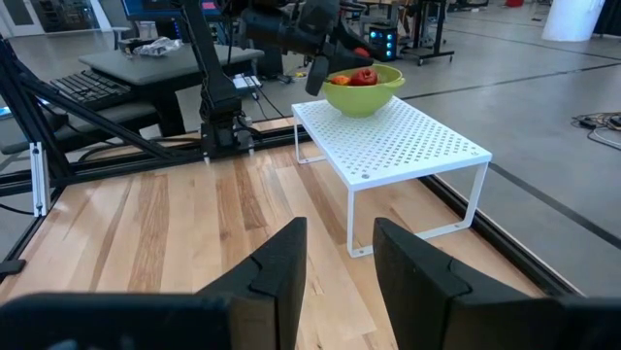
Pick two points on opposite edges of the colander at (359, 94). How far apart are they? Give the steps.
Real size ≈ 12.7 cm
Edges: (332, 105), (403, 78)
Apparent size = √((403 - 332)² + (105 - 78)²) = 76 px
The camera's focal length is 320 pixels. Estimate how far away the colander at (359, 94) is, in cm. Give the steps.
Depth = focal length × real size / apparent size = 320 × 12.7 / 76 = 53.5 cm
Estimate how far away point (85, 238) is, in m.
0.536
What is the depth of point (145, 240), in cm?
52.7
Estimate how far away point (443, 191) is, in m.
0.584
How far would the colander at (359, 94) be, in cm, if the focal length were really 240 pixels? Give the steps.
Depth = focal length × real size / apparent size = 240 × 12.7 / 76 = 40.1 cm
